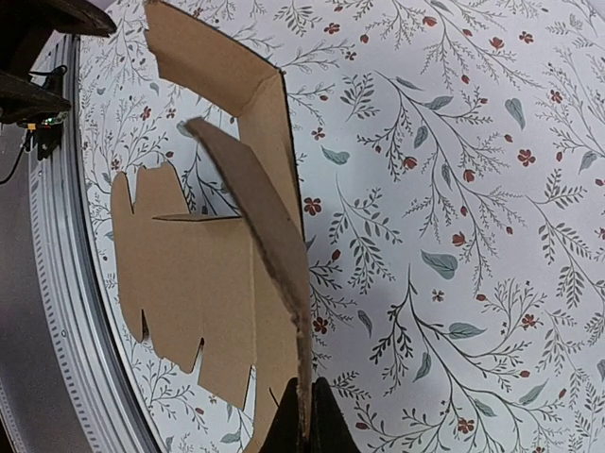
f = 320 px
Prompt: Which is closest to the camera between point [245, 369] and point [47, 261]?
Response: point [245, 369]

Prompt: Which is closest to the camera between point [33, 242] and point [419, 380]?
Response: point [419, 380]

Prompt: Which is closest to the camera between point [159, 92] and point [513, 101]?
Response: point [513, 101]

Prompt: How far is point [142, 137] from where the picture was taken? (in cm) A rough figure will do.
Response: approximately 36 cm

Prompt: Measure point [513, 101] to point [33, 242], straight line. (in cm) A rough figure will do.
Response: approximately 69 cm

